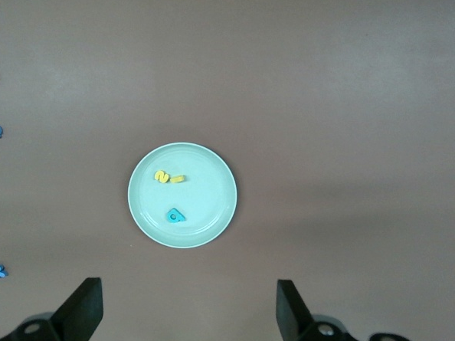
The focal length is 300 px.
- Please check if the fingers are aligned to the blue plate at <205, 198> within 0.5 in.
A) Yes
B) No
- B
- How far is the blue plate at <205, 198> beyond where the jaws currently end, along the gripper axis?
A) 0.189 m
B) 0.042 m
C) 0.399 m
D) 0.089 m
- C
